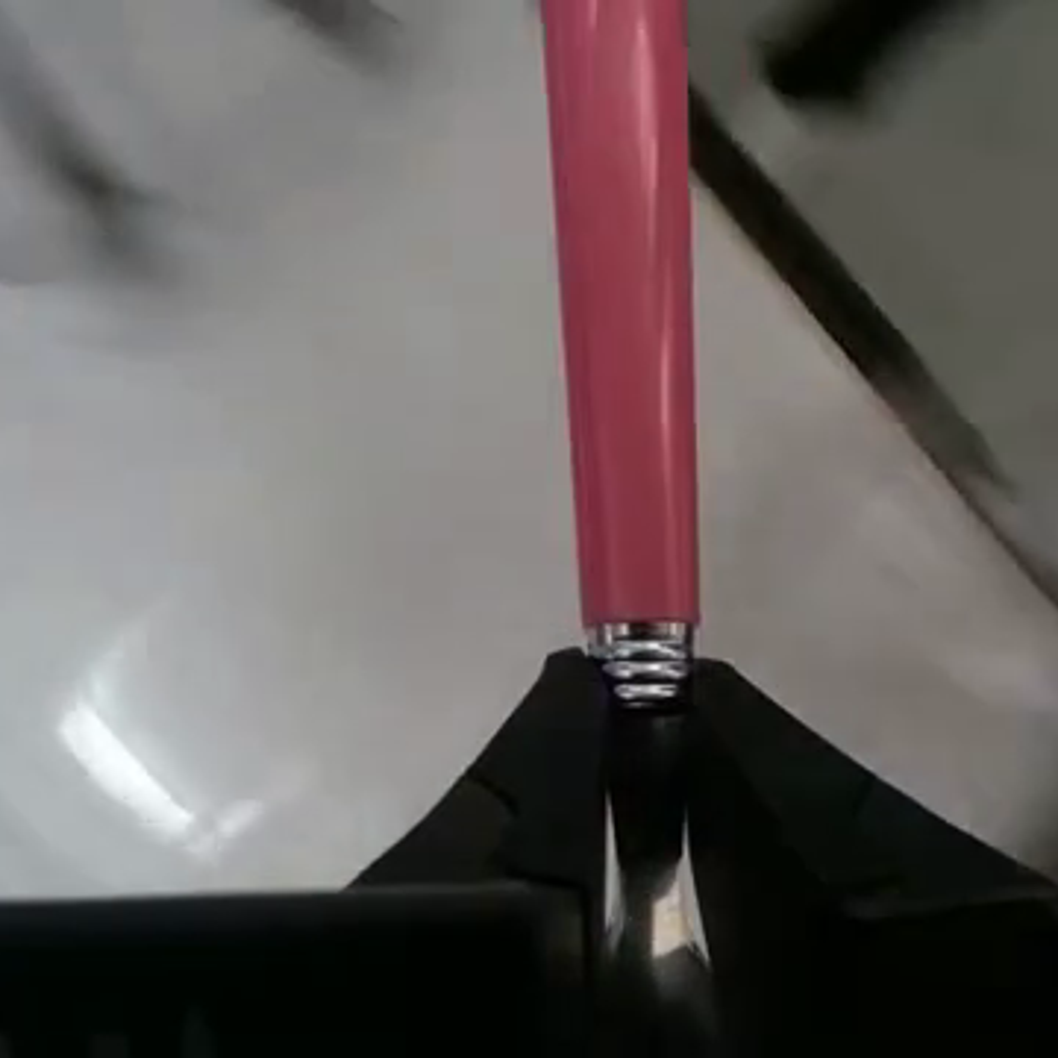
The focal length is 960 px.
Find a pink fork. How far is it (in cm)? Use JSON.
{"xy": [618, 324], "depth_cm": 10.0}
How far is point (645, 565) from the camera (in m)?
0.100
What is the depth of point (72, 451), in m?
0.307
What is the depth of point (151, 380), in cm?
31.3
